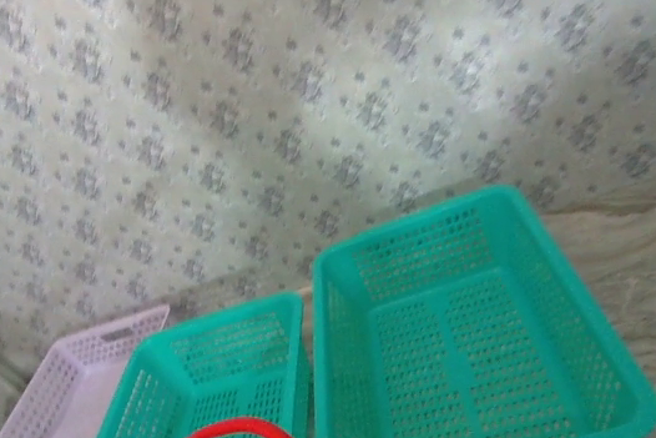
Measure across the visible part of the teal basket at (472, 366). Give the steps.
Physical span ≈ 26.2 cm
Edges: (316, 409), (597, 305)
Apparent span = sqrt((597 - 316)^2 + (409 - 305)^2) = 300 px
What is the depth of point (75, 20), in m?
0.547
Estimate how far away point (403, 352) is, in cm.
59.8
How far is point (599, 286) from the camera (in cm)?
54.7
